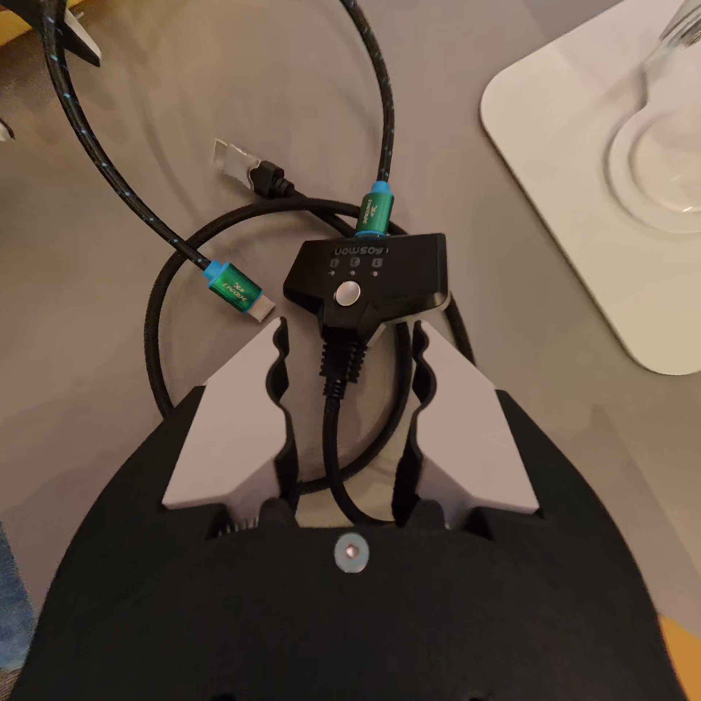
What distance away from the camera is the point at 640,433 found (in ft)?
0.594

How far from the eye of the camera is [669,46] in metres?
0.178

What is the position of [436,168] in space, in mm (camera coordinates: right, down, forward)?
(58, -123, 198)

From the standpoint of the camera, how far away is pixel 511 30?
20.1cm

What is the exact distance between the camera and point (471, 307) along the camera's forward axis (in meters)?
0.191

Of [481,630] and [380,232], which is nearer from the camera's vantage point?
[481,630]

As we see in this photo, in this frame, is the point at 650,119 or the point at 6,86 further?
the point at 6,86

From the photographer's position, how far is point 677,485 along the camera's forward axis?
0.584 ft

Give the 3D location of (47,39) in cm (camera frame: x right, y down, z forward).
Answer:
(-13.2, -13.5, 12.8)

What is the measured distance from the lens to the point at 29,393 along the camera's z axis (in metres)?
0.201

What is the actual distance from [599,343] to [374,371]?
0.143 m

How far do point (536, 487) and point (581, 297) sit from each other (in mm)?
176

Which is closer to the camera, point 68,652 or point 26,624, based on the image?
point 68,652

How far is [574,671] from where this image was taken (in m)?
0.038

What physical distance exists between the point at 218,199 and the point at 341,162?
89 mm

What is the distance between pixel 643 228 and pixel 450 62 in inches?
6.64

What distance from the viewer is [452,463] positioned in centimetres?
6.9

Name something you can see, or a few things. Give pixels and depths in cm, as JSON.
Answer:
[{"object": "green plug", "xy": [373, 212], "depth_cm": 16.8}, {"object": "black HDMI switch", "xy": [364, 273], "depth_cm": 15.4}, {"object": "silver plug", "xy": [237, 159], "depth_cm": 19.1}]
